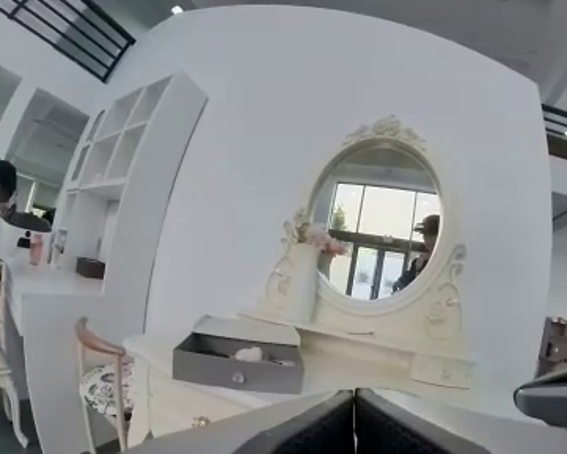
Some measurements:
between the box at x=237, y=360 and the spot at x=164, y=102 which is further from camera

the spot at x=164, y=102

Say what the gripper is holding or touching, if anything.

Nothing that can be seen

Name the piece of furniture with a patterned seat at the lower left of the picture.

A chair

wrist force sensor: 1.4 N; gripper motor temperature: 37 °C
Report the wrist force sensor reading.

The wrist force sensor reads 1.4 N.

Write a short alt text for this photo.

A cream vanity table with an ornate oval mirror stands against a white wall, with an open grey drawer or box on top.

